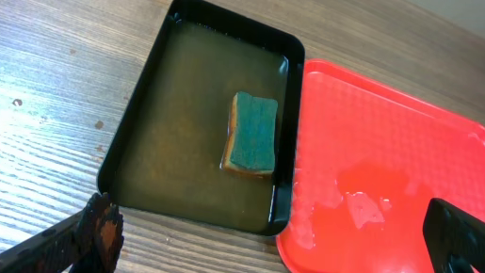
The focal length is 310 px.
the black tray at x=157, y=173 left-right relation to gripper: Left
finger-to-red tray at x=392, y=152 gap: 403 mm
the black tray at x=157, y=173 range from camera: 317 mm
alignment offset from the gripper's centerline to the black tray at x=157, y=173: Left 120 mm, down 128 mm
